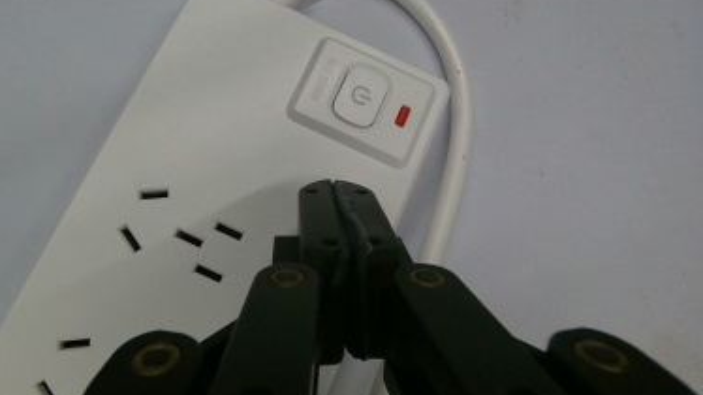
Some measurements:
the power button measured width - 0.013 m
